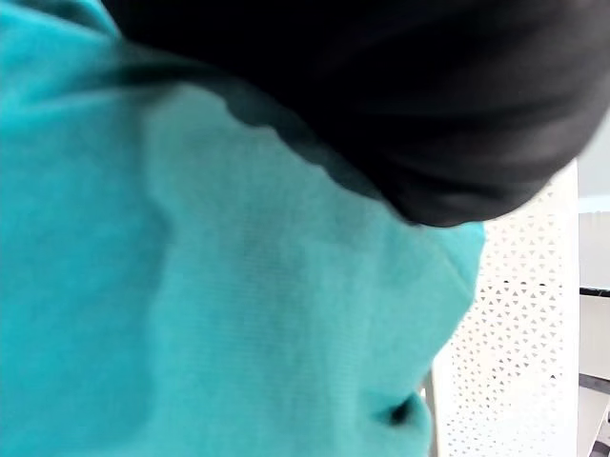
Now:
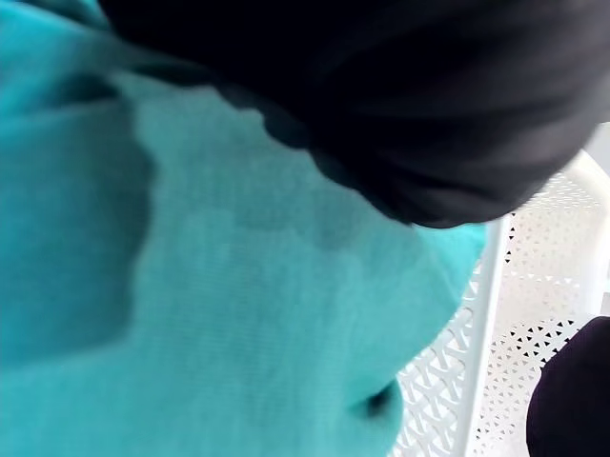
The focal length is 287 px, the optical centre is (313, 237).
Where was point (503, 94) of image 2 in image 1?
on the gripper
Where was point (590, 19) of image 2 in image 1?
on the gripper
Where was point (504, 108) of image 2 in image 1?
on the gripper
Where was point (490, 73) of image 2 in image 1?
on the gripper
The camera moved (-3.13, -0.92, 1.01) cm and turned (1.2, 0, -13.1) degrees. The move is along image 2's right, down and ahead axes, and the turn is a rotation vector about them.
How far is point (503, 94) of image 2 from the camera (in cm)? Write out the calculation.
Match in image 1: it moves with the camera, so can't triangulate
Depth ~ 5.0 cm
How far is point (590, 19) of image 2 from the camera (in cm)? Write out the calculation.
Match in image 1: it moves with the camera, so can't triangulate
Depth ~ 4.2 cm
